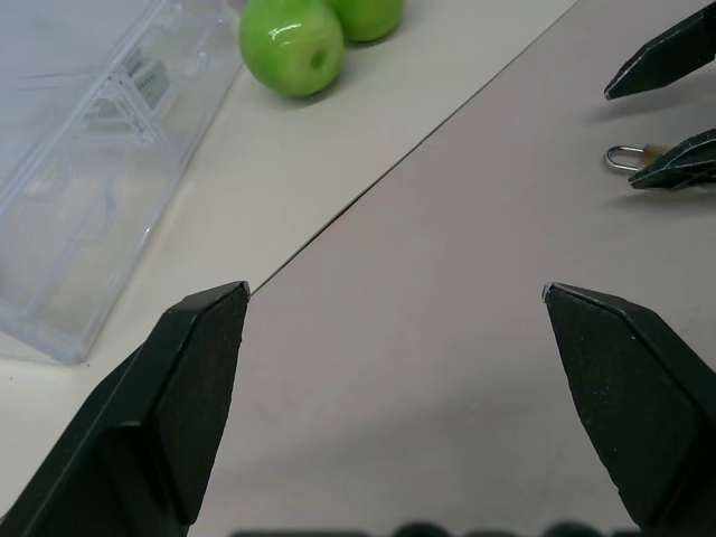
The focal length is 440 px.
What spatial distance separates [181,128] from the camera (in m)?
0.330

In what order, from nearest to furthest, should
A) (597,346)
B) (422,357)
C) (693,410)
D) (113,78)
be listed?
1. (693,410)
2. (597,346)
3. (422,357)
4. (113,78)

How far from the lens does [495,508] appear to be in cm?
15.0

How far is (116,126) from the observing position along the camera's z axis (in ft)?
0.925

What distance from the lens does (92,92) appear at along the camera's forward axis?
26.5cm

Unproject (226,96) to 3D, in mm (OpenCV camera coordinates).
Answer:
(-114, -151, 379)

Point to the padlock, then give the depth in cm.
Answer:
(629, 157), 24.1 cm

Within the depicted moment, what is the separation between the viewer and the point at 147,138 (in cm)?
30.2

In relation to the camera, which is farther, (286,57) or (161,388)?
(286,57)

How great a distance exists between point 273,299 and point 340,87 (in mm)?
192

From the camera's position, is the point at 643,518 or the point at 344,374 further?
the point at 344,374

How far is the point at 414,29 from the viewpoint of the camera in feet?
1.222

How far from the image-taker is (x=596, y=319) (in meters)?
0.082

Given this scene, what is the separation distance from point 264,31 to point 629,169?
0.247 metres

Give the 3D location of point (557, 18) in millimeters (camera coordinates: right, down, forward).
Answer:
(154, -196, 336)

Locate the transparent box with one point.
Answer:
[91, 169]

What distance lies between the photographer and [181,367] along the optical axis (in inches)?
2.56

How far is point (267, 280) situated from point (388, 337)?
8.4 cm
